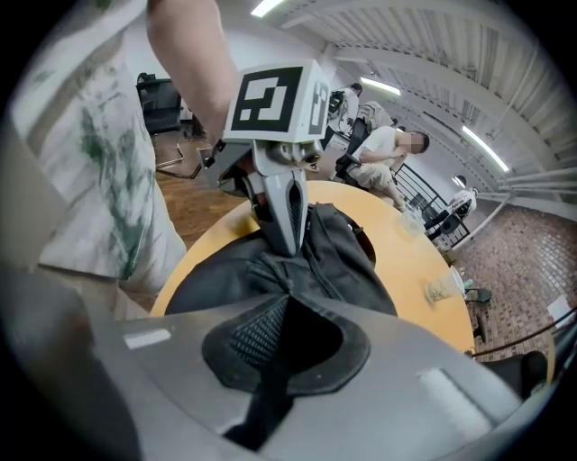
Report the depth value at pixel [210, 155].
5.7 inches

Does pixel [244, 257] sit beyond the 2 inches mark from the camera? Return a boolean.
true

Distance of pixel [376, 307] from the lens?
5.0 inches

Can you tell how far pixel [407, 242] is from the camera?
14.3 inches

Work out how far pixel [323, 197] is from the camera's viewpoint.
13.0 inches

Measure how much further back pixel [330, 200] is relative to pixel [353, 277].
7.6 inches

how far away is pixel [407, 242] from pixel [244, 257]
19.2 inches

